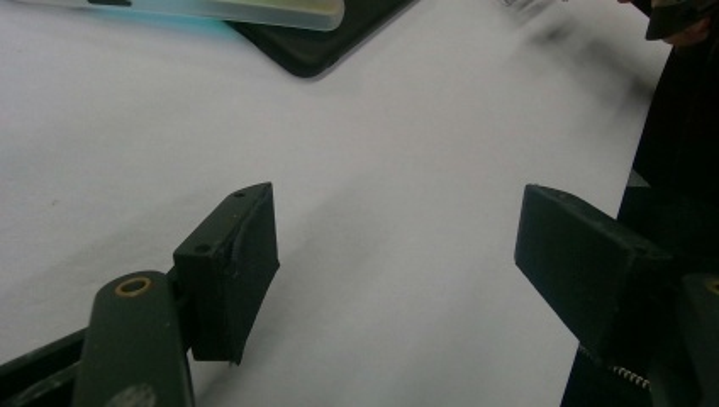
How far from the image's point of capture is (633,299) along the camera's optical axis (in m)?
0.067

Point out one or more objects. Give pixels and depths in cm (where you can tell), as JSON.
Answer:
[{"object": "black case", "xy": [323, 39], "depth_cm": 19.0}, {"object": "pale case", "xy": [211, 7]}]

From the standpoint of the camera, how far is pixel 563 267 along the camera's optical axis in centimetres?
8.4

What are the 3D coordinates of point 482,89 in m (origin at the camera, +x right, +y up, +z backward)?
(0.081, 0.076, -0.242)

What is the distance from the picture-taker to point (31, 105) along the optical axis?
0.426ft

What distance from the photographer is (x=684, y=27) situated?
22.2cm

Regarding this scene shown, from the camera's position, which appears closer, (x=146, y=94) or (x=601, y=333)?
(x=601, y=333)

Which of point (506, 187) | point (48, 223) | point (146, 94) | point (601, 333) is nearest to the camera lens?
point (601, 333)

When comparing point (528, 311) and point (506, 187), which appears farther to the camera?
point (506, 187)

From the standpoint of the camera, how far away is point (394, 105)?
20.1 centimetres

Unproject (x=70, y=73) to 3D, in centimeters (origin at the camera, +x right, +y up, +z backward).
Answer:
(-11.2, 5.0, -14.1)

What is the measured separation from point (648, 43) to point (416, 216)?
414mm

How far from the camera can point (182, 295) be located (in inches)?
2.65

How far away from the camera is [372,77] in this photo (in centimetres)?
20.6

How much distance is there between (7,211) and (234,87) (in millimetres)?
93

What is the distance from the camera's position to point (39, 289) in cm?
10.7

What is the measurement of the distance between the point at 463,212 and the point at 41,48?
191 millimetres

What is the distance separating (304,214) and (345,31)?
0.111m
